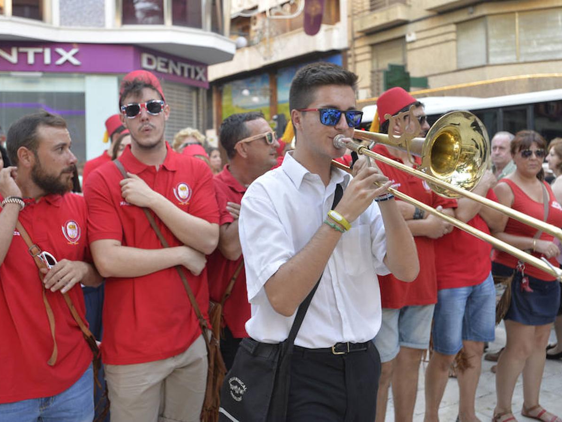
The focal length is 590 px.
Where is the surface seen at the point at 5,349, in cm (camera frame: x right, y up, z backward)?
(-127, -64, -271)

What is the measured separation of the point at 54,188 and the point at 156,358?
3.29ft

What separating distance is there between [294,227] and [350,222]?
0.33m

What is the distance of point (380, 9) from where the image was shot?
21977 millimetres

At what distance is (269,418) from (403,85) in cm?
1769

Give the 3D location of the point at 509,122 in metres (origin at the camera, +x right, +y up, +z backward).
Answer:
(4.05, 1.58, -10.55)

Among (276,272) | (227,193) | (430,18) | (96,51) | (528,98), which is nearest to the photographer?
(276,272)

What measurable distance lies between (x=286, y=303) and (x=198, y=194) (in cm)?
131

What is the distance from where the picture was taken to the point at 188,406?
10.7ft

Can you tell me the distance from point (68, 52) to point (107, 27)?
3.46 feet

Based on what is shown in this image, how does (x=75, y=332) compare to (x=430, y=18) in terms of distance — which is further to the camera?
(x=430, y=18)

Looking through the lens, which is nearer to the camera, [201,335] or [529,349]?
[201,335]

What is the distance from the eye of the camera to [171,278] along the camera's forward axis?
311 cm

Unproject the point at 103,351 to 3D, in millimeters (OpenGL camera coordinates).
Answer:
(-918, -724, -3040)

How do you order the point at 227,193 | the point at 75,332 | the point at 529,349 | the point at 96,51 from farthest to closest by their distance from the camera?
the point at 96,51 > the point at 529,349 > the point at 227,193 > the point at 75,332

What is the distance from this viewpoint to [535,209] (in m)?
4.61

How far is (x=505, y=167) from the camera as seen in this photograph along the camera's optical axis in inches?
268

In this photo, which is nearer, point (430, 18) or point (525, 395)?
point (525, 395)

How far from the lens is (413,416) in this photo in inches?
181

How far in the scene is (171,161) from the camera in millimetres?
3335

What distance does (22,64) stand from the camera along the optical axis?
13.1 meters

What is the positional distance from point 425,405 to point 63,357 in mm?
2649

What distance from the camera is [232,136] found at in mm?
3824
